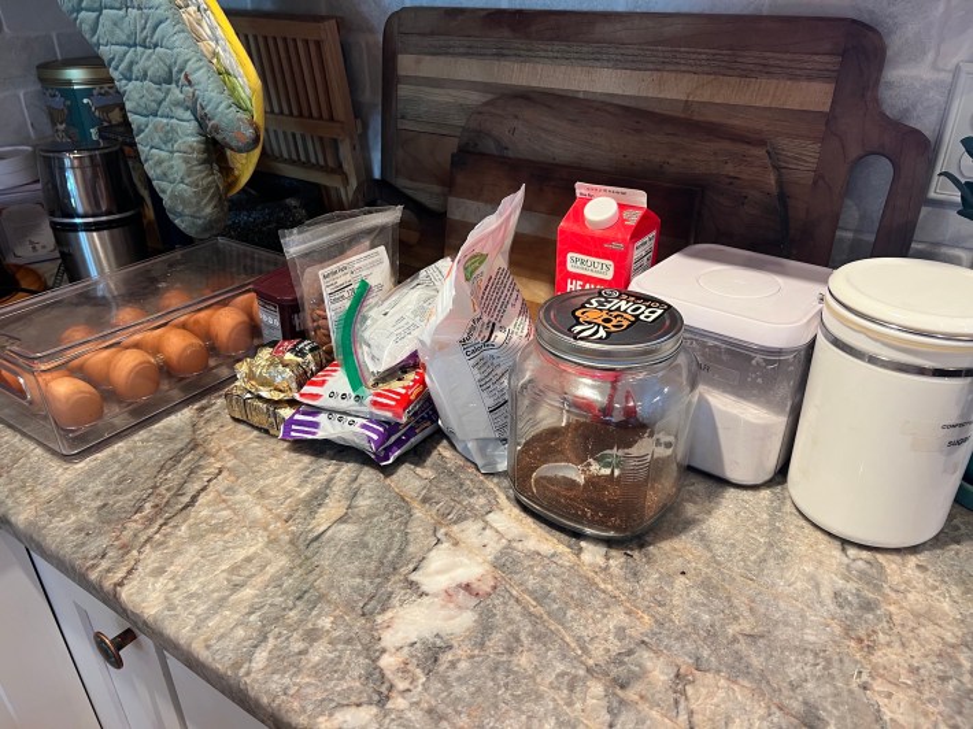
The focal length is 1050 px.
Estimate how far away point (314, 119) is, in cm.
116.3
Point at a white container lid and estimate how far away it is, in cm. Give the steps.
Position in the image: (740, 293)
Endpoints: (639, 274), (820, 309)
Size in the image = √((820 − 639)² + (309 − 274)²) = 184 px
Actual size ≈ 14.3 cm
Depth = focal length × actual size ÷ size in the image = 1050 × 14.3 ÷ 184 = 81.6 cm
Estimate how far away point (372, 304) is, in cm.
91.9
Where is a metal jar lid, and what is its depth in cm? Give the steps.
Position in the image: (609, 328)
Endpoints: (537, 324), (681, 332)
Size in the image = √((681 − 537)² + (332 − 324)²) = 144 px
Actual size ≈ 10.3 cm
Depth = focal length × actual size ÷ size in the image = 1050 × 10.3 ÷ 144 = 75.1 cm
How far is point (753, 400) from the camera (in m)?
0.810
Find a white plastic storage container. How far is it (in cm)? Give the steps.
Position in the image: (742, 351)
Endpoints: (733, 250), (755, 483)
Size in the image = √((755 − 733)² + (483 − 250)²) = 234 px
Actual size ≈ 18.1 cm
Depth = focal length × actual size ÷ size in the image = 1050 × 18.1 ÷ 234 = 81.2 cm
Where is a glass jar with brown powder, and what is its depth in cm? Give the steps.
Position in the image: (600, 413)
Endpoints: (587, 533), (614, 289)
Size in the image = √((614 − 587)² + (533 − 289)²) = 245 px
Actual size ≈ 18.3 cm
Depth = focal length × actual size ÷ size in the image = 1050 × 18.3 ÷ 245 = 78.4 cm
